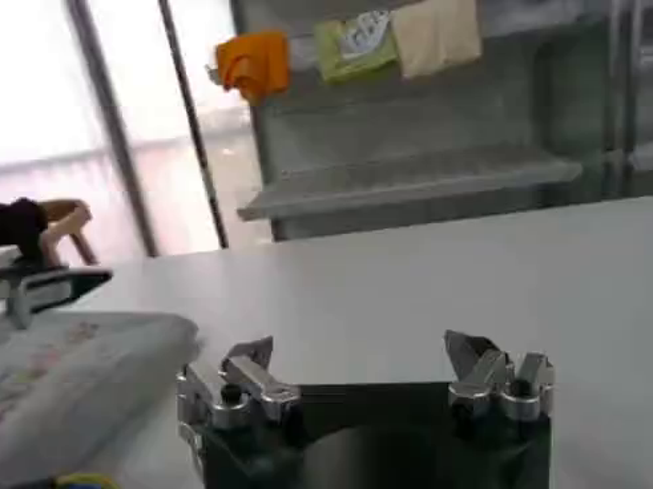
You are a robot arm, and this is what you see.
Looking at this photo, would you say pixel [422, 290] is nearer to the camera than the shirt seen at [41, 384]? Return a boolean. false
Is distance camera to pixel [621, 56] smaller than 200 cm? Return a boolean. true
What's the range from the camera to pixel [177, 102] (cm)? Roughly 180.0 cm.
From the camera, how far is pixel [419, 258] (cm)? Somewhere near 51.3 cm.
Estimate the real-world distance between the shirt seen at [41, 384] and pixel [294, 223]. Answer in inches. Around 50.3 in, point to point.
